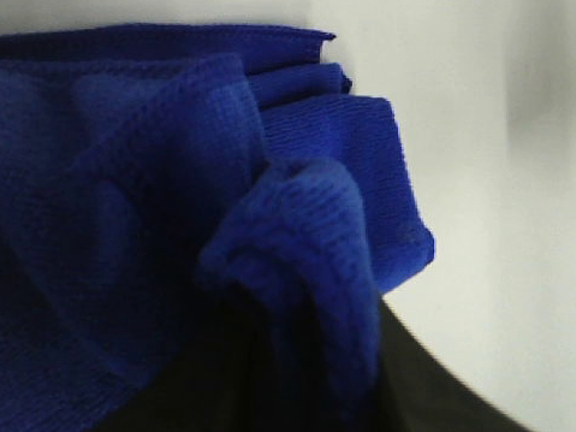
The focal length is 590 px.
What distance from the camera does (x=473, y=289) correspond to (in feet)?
0.905

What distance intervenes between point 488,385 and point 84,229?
0.732ft

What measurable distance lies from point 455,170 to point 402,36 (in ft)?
0.211

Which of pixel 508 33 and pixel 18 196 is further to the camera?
pixel 508 33

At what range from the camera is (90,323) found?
5.26 inches

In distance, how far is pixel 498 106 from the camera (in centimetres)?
26.8

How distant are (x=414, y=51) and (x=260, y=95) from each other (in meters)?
0.088

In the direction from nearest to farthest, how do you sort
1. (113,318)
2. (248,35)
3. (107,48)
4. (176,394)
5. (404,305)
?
(176,394) → (113,318) → (107,48) → (248,35) → (404,305)

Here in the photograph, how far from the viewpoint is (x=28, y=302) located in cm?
13.8

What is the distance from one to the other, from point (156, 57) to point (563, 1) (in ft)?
0.699

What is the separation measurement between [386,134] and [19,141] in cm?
10.9

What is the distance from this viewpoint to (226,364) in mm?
88

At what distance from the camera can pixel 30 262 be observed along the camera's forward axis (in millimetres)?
136

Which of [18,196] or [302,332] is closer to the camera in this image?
[302,332]

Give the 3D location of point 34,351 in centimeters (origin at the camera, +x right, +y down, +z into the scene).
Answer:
(-5.6, 3.0, 13.6)

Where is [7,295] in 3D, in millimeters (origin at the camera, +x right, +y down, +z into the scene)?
(-63, 17, 137)

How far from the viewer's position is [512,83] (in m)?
0.271

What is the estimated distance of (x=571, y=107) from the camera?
296mm

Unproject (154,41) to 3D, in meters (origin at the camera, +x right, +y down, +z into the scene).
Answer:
(-0.039, -0.051, 0.172)

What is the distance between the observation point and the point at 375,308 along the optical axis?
10.0 centimetres

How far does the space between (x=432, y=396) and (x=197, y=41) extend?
0.135 meters

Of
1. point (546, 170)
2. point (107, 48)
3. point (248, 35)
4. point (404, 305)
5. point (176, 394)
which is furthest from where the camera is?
point (546, 170)
